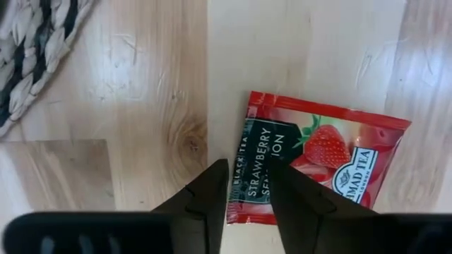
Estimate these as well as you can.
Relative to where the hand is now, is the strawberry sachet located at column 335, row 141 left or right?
right

